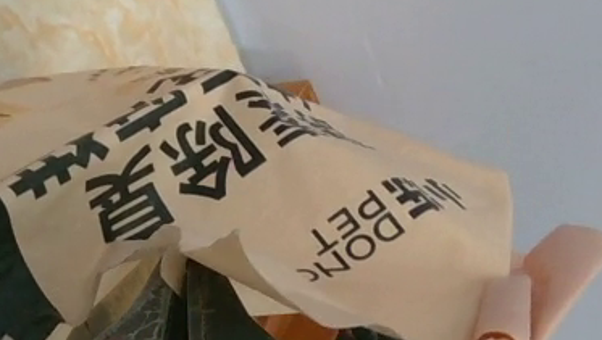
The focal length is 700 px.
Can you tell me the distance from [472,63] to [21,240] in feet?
1.365

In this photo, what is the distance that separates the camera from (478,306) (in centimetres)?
16.9

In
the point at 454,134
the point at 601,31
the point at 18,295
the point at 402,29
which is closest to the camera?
the point at 18,295

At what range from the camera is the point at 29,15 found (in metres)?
0.367

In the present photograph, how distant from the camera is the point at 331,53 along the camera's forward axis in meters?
0.546

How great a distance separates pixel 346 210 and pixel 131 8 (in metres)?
0.311

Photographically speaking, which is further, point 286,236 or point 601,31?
point 601,31

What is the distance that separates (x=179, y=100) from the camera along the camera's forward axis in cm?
18.6

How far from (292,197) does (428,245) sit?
0.034 metres

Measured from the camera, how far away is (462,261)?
0.569 feet

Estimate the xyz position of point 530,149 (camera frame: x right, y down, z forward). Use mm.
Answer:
(165, -15, 536)

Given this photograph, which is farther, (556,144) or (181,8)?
(556,144)

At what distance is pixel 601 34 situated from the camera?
18.19 inches

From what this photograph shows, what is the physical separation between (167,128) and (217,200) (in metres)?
0.025

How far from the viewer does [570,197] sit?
1.807 ft

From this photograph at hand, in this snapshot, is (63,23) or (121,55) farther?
(121,55)

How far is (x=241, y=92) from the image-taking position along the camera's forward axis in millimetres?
192

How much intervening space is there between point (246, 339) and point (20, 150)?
103 millimetres

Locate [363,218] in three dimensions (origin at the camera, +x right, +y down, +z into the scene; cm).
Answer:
(1.5, 1.2, 17.5)

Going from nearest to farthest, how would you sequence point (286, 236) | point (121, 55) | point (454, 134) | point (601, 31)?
point (286, 236) < point (121, 55) < point (601, 31) < point (454, 134)

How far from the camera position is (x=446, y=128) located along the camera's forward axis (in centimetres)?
55.2

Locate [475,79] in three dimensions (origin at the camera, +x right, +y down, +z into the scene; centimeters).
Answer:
(12.1, -6.4, 51.5)

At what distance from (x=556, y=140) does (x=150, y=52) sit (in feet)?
0.962
